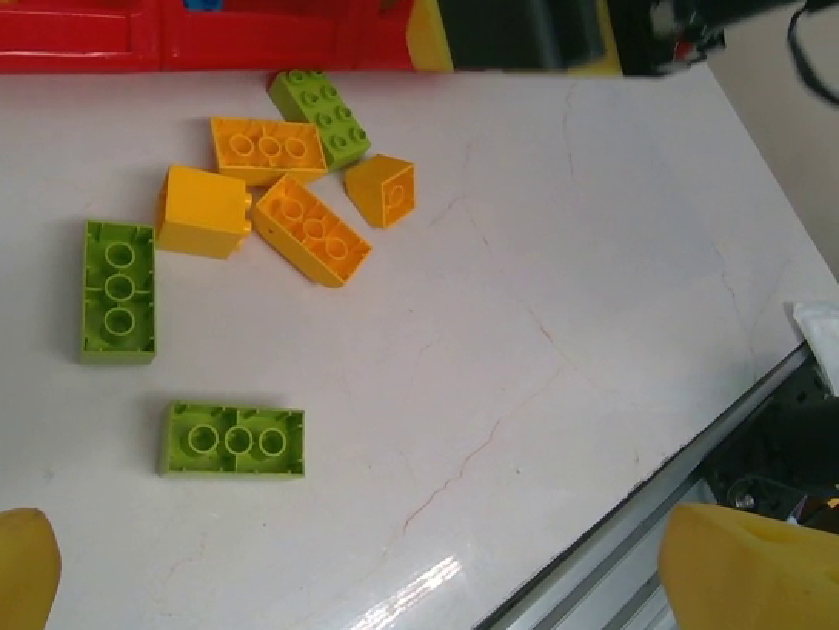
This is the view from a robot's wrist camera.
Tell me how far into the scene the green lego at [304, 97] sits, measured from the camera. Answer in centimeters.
35.6 centimeters from the camera.

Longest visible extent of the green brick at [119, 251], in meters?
Probably 0.065 meters.

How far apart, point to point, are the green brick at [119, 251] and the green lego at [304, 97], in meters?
Estimated: 0.148 meters.

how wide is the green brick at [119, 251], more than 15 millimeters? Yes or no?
Yes.

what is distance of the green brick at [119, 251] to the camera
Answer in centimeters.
Close to 28.0 centimeters.

